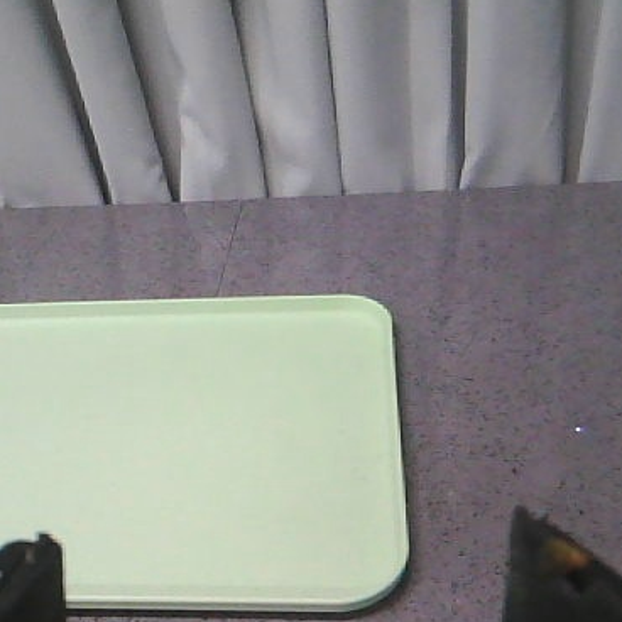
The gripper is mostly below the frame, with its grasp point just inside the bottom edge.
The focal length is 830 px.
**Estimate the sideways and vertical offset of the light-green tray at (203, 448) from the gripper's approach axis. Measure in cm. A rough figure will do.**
Left: 4 cm, down: 14 cm.

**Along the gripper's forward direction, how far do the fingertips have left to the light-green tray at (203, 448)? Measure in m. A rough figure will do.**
0.33 m.

